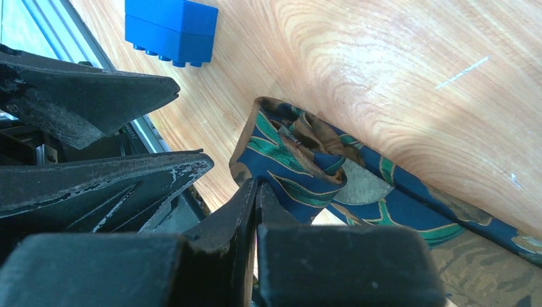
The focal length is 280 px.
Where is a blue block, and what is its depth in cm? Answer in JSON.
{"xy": [181, 47], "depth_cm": 18.4}
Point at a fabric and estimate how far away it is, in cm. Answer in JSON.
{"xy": [324, 172], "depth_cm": 14.0}
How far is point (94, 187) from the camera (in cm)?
10.5
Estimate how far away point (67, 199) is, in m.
0.103
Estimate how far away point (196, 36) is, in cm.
19.0
